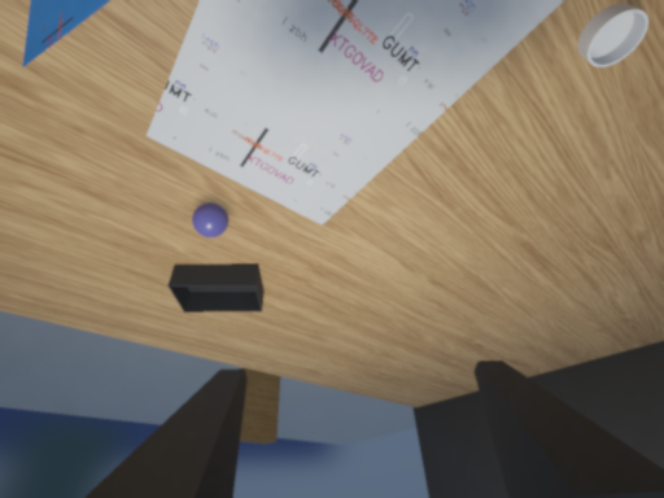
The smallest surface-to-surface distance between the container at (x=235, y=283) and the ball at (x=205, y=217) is 9 cm.
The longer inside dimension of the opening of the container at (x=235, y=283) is 11 cm.
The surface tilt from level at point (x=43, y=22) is 67 degrees.
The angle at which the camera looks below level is 39 degrees.
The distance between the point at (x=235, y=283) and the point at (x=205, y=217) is 13 cm.
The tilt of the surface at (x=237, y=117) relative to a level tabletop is 0 degrees.
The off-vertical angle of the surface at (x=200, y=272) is 0 degrees.
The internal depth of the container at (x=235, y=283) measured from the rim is 4 cm.
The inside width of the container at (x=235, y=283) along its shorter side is 7 cm.
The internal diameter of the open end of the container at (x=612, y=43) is 4 cm.
